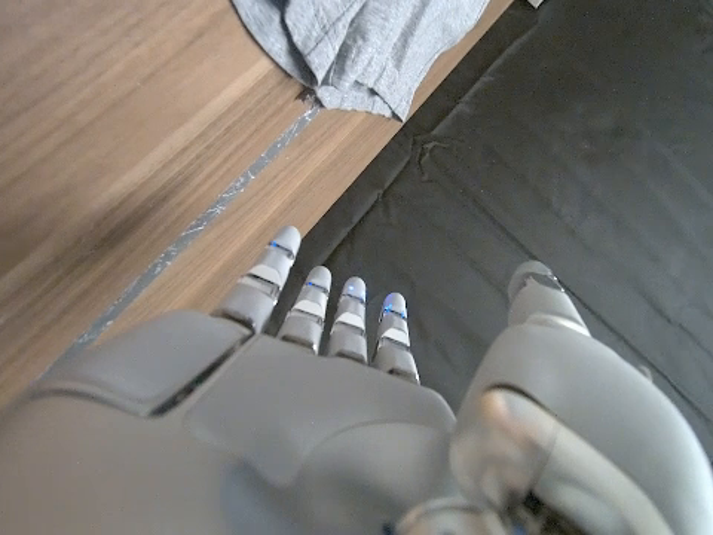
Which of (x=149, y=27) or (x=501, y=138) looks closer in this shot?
(x=149, y=27)

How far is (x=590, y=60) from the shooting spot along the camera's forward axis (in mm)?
645

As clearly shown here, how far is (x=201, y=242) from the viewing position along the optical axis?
297 millimetres

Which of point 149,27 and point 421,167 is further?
point 421,167

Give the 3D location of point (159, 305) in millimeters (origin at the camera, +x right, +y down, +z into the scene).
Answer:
(-174, 32, 306)

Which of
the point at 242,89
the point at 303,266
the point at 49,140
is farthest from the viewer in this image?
the point at 303,266

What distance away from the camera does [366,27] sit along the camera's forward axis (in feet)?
0.873

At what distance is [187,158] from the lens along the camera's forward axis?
210 millimetres

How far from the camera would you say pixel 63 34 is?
0.389ft

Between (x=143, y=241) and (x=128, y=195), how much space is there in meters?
0.045

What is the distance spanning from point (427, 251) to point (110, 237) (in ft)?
1.452

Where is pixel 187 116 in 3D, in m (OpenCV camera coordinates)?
(-0.091, -0.075, 0.188)

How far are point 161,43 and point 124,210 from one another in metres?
0.088

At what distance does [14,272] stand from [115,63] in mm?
102

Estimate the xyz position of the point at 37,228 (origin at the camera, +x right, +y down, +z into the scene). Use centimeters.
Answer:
(-14.1, -1.6, 15.8)

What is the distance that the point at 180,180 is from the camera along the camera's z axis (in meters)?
0.219

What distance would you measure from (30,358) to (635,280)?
0.785 meters

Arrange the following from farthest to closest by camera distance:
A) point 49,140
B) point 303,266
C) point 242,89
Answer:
point 303,266
point 242,89
point 49,140

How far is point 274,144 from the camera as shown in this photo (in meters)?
0.290

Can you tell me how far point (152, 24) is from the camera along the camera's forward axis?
14.0 cm

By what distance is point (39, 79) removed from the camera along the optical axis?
0.121 meters

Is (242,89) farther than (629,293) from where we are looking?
No

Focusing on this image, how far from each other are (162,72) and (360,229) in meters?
0.409
